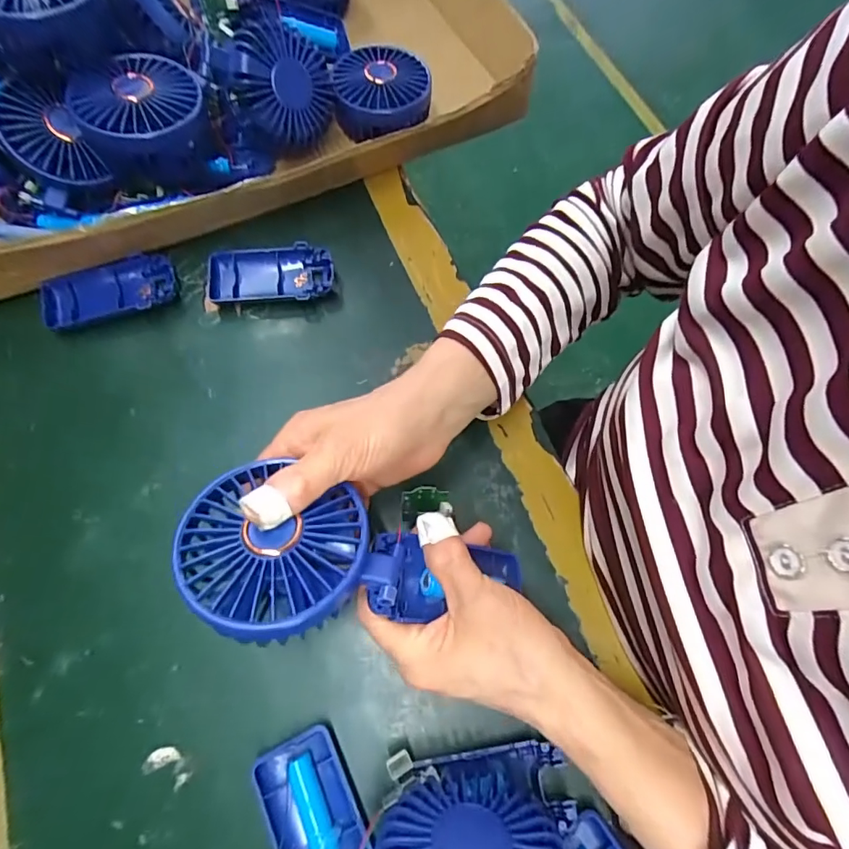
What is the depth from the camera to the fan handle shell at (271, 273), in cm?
37.0
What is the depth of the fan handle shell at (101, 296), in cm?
36.1
